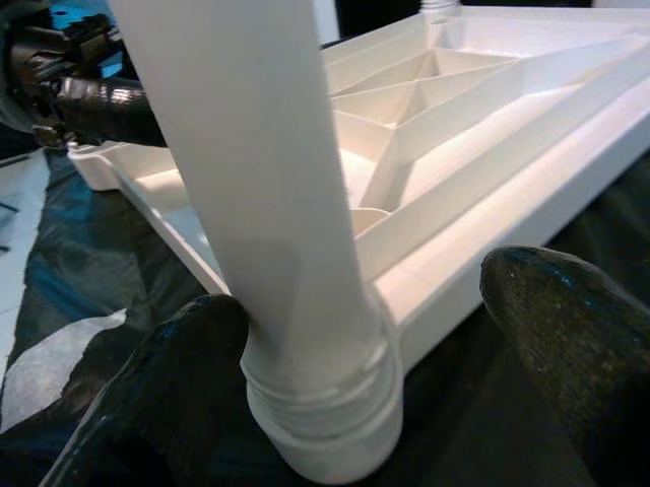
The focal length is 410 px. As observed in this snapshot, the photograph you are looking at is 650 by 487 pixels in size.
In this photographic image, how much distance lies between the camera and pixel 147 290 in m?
0.21

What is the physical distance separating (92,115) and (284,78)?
15.3cm

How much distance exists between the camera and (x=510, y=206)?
0.551ft

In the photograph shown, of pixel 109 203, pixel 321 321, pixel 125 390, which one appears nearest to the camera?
pixel 125 390

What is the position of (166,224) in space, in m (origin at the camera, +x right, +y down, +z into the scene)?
(-0.087, -0.008, 0.224)

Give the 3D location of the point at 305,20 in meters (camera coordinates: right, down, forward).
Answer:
(-0.003, -0.035, 0.065)

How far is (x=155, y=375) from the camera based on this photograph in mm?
65

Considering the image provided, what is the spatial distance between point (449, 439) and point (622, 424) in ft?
0.28

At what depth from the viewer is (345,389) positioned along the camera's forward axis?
0.10 meters

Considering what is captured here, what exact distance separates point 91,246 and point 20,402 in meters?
0.11

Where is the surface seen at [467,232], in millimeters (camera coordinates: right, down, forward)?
(54, -2, 158)

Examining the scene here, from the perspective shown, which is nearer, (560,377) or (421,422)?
(560,377)

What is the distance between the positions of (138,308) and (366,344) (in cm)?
14.7

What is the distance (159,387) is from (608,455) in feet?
0.23

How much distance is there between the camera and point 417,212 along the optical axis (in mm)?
152

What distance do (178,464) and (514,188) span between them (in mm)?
163

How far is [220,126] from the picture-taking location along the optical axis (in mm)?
69

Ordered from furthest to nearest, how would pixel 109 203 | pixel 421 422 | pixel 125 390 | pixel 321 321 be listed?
pixel 109 203
pixel 421 422
pixel 321 321
pixel 125 390

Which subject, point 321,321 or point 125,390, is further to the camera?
point 321,321

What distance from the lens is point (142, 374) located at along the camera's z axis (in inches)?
2.53

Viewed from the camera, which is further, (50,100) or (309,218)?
(50,100)

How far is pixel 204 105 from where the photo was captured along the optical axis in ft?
0.22

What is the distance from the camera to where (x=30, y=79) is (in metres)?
0.18
